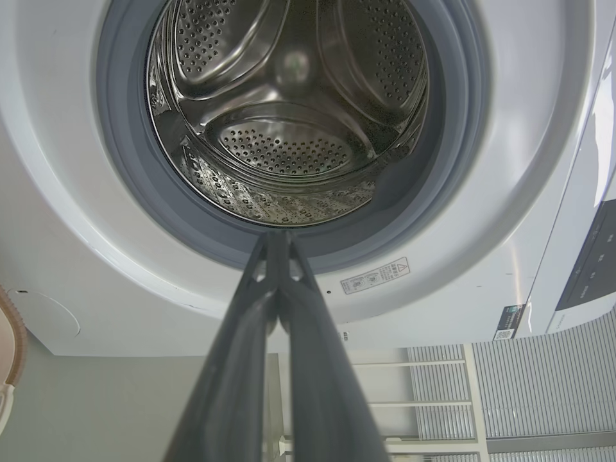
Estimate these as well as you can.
I need the actual distance from pixel (40, 38) to pixel (45, 167), not the on-screen one. -> ~12.5 centimeters
Along the optical axis, what's the offset from pixel (92, 28) to pixel (91, 410)? -> ~35.8 centimeters
If I'm looking through this camera, how far away is pixel (404, 390)? -> ~239.9 centimeters
Ranking pixel (45, 167) and pixel (416, 436) by distance from the camera, which comes out farther? -> pixel (416, 436)
